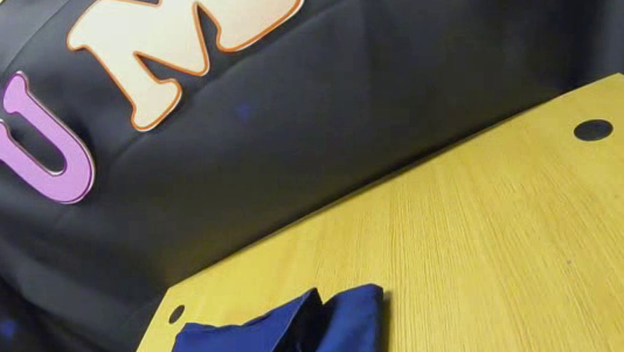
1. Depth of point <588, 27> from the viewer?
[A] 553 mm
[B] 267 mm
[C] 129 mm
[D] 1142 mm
A
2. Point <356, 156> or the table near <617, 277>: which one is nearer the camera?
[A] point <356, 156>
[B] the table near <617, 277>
B
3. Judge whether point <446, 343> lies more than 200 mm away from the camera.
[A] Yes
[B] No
A
